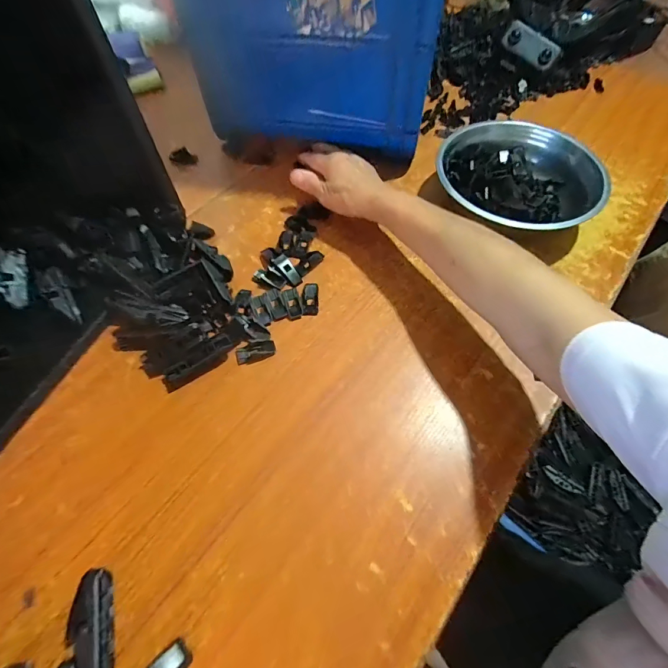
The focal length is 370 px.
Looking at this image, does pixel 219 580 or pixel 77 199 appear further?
pixel 77 199

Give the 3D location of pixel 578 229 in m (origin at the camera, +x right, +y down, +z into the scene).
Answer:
(0.321, -0.137, 0.489)

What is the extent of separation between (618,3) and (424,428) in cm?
84.2

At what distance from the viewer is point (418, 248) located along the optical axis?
0.381 metres

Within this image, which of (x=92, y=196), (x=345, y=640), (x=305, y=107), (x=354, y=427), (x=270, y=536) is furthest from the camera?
(x=305, y=107)

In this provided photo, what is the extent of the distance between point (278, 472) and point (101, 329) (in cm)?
26.4

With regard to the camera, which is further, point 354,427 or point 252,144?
point 252,144

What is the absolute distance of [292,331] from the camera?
0.416m

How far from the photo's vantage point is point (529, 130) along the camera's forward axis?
1.583 ft

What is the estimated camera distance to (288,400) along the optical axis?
38.4 cm

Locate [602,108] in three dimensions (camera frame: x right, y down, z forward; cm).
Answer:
(44.0, -37.0, 61.2)

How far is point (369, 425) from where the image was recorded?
0.368 metres

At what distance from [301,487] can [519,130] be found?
19.99 inches

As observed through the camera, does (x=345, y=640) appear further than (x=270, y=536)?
No

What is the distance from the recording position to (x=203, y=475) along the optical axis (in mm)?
349

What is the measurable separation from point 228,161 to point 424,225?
364mm

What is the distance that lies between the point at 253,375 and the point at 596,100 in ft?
2.367

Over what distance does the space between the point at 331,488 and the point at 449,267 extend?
23.2 centimetres

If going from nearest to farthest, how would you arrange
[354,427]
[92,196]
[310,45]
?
[354,427] → [92,196] → [310,45]

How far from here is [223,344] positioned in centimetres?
39.2

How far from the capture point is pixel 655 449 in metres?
0.195

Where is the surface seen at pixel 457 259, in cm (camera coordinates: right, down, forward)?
(11.4, -6.9, 34.5)

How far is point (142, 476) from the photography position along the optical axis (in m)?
0.346
